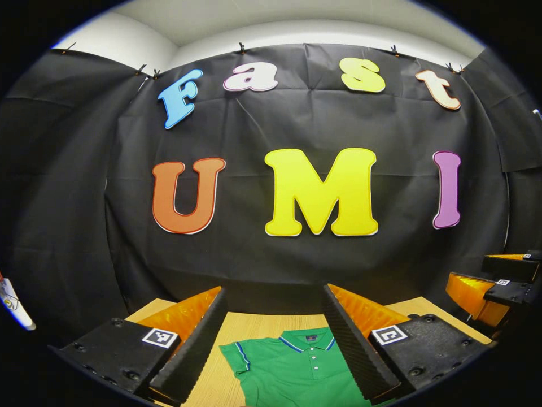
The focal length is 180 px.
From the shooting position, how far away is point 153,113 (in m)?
0.513

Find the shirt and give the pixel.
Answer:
(293, 367)

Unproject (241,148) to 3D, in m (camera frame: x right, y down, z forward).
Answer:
(-0.084, -0.172, 0.478)

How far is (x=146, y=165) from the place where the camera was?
0.507 m

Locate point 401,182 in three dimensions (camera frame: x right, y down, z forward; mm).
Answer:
(376, -72, 423)

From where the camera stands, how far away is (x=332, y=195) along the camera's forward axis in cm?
44.4

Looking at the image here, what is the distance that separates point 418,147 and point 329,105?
1.068 feet

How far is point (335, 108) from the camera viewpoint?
0.447m

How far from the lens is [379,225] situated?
433 millimetres

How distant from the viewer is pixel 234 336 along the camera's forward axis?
356 millimetres

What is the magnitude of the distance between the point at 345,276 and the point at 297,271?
141 mm

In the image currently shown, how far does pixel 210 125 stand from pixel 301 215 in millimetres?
413

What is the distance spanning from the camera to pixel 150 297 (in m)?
0.489

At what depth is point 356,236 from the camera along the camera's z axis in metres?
0.439

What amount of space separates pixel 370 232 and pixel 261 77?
25.66 inches

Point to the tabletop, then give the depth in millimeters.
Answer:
[253, 325], 414 millimeters
